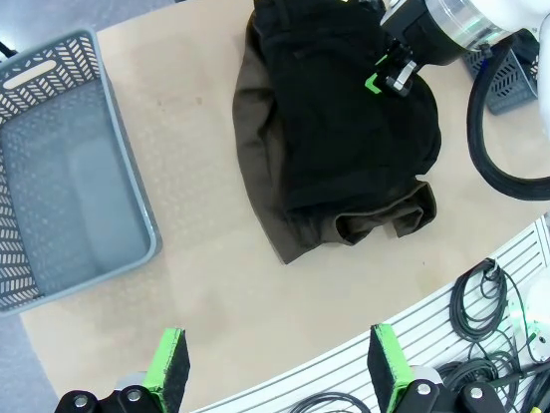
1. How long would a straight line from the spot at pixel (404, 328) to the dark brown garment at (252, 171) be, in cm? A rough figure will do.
44 centimeters
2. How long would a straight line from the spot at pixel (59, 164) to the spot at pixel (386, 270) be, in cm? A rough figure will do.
51 centimeters
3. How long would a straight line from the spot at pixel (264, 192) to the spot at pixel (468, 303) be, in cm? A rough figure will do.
53 centimeters
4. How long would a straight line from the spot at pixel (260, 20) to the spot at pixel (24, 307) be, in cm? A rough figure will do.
45 centimeters
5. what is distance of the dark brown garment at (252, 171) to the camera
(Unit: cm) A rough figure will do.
49 centimeters
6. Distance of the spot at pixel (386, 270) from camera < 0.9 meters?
yes
